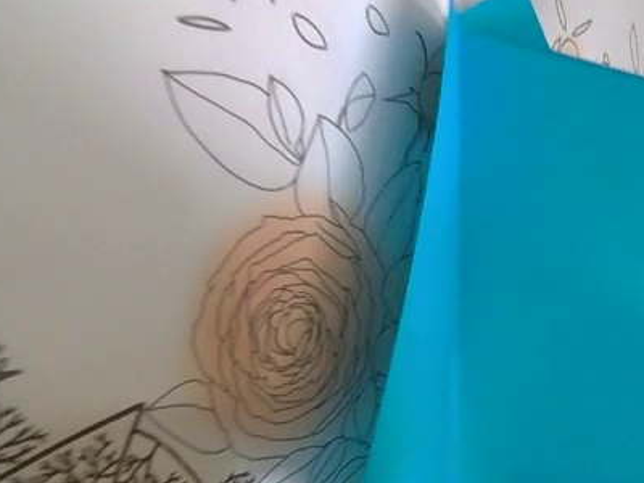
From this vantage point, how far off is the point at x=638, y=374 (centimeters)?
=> 11.1 cm
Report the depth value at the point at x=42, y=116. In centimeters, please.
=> 7.6 cm
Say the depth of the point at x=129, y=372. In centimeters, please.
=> 8.5 cm
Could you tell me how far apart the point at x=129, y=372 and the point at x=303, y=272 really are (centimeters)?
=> 3.3 cm
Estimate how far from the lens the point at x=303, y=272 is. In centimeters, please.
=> 10.4 cm
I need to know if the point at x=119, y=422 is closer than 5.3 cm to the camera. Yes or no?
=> No
